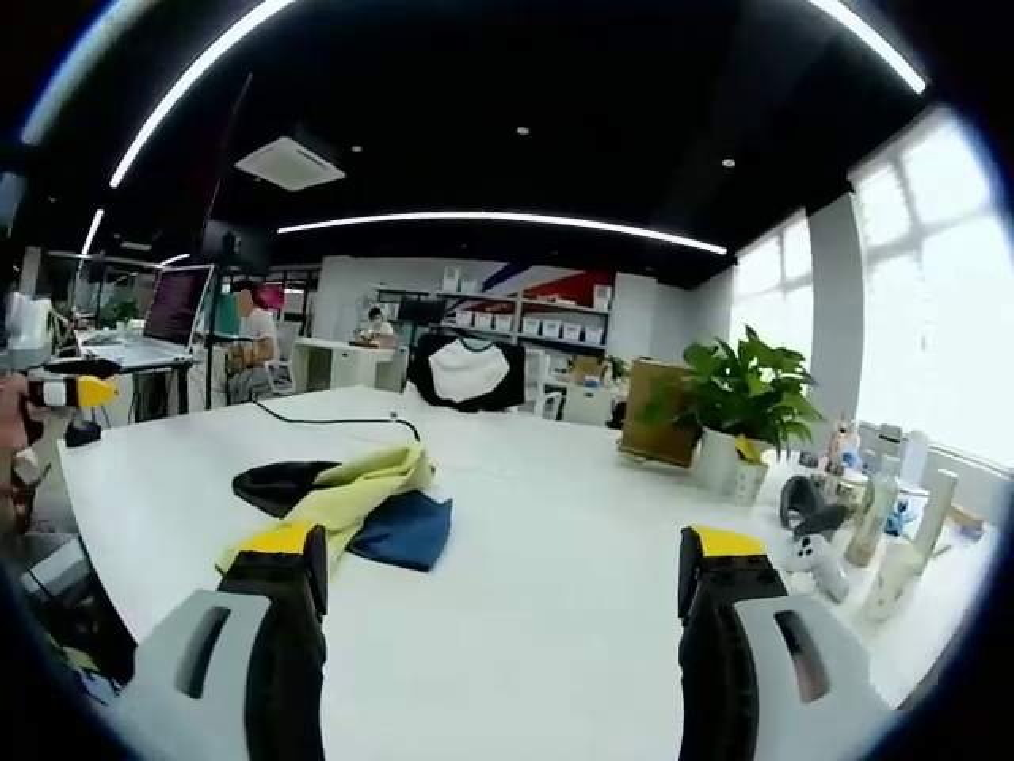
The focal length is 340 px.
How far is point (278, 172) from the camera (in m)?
2.323
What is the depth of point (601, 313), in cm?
503.7
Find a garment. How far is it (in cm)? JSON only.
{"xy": [357, 500], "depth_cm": 32.0}
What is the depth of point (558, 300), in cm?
516.0
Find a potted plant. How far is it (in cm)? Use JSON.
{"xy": [737, 405], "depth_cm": 55.4}
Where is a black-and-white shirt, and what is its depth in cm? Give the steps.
Position in the image: (471, 373)
Edge pixels: (409, 364), (523, 383)
Span in pixels = √((523 - 409)² + (383 - 364)²) = 116 px
True span ≈ 46.3 cm
Depth = focal length × true span / span in pixels = 340 × 46.3 / 116 = 135.7 cm
